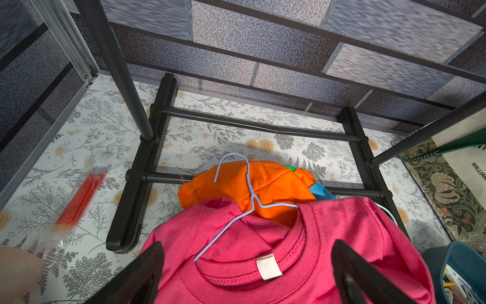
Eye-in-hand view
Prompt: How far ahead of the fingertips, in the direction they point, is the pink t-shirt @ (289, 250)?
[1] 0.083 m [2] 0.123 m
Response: 1

